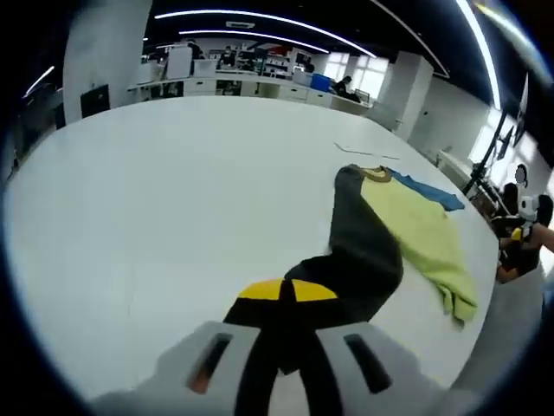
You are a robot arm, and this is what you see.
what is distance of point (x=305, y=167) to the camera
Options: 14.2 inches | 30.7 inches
14.2 inches
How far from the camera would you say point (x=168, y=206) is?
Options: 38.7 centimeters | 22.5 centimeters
22.5 centimeters
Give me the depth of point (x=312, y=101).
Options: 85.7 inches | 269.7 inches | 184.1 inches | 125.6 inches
85.7 inches
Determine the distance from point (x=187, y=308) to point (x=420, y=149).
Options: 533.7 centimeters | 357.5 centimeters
533.7 centimeters
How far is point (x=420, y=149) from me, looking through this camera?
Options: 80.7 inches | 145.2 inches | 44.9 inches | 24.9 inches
145.2 inches
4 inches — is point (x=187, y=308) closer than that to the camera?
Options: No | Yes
No
